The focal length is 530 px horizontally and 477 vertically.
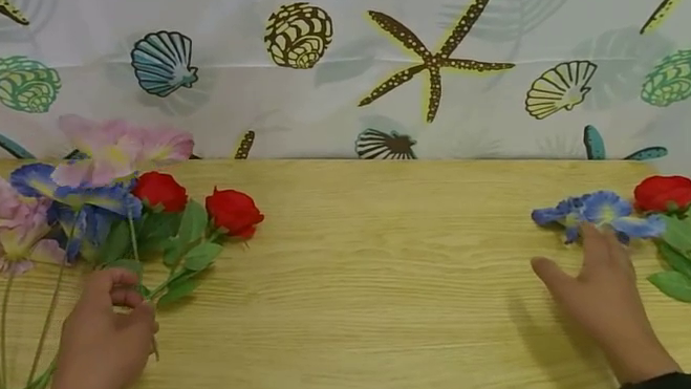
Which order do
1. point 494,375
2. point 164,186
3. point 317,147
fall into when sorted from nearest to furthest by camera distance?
point 494,375 < point 164,186 < point 317,147

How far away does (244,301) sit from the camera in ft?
1.98

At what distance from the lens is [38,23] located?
0.56 metres

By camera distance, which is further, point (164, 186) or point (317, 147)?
point (317, 147)

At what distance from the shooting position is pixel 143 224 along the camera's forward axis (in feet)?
2.11

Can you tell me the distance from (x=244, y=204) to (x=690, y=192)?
56.2cm

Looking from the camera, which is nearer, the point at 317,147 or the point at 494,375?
the point at 494,375

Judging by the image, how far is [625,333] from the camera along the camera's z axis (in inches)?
18.95

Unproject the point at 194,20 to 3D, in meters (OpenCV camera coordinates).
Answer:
(-0.175, -0.222, 0.574)

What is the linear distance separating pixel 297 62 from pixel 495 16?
24.3 centimetres

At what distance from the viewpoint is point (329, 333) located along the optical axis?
58.8cm

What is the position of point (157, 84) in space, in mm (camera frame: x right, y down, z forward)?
(-242, -155, 645)

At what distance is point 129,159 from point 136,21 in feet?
0.80

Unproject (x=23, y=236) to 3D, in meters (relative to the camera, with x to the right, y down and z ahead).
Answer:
(-0.366, 0.054, 0.586)

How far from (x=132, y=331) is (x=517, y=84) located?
21.86 inches

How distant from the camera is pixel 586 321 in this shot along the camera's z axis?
0.51 metres

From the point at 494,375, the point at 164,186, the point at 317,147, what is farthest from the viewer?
the point at 317,147

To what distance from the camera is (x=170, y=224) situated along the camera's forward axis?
653mm

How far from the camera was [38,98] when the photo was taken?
63.2 cm

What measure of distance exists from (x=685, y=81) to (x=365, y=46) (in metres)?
0.44

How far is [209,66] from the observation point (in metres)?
0.63

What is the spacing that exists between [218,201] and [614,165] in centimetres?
59.8
